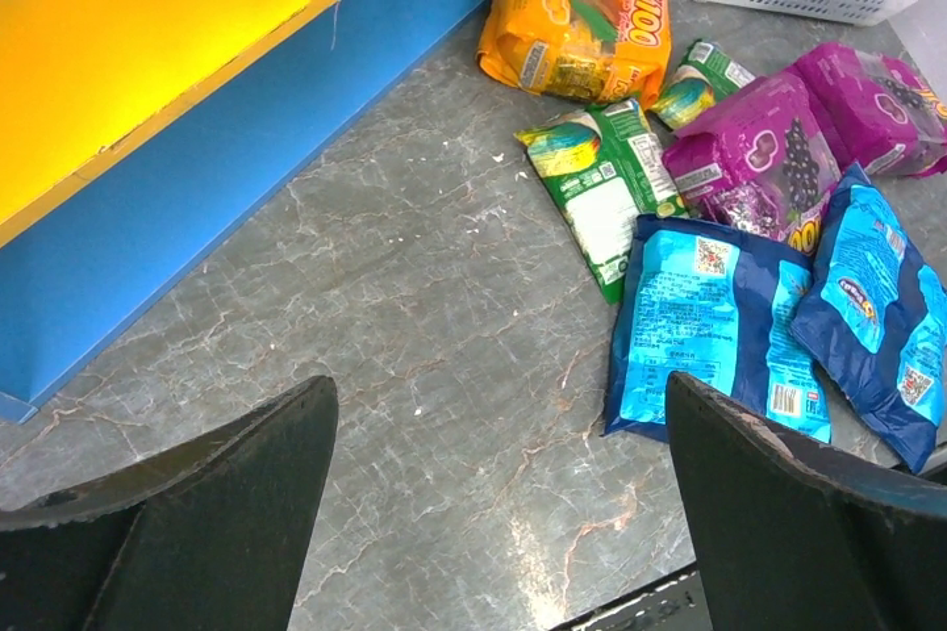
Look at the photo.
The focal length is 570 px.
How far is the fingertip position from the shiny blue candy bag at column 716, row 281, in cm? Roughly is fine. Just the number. 33
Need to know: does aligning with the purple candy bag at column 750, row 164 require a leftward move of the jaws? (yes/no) No
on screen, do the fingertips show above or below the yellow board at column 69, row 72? Below
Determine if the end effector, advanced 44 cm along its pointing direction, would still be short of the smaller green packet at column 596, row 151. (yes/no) No
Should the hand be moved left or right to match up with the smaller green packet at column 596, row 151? right
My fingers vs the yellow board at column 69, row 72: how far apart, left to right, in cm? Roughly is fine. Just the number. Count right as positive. -20
